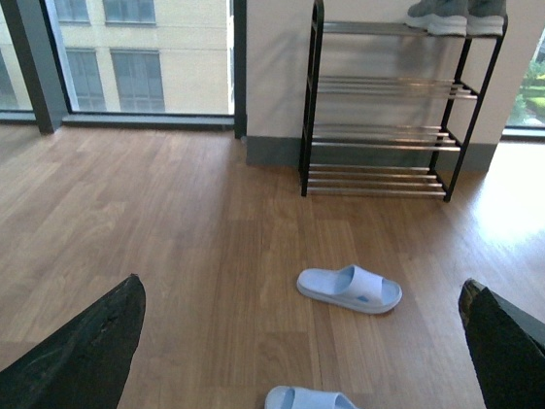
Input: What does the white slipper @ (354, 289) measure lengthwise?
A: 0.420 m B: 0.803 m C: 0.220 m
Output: C: 0.220 m
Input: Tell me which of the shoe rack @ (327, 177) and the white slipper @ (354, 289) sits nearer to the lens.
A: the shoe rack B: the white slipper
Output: B: the white slipper
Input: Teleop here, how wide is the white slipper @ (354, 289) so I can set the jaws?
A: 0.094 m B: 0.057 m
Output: A: 0.094 m
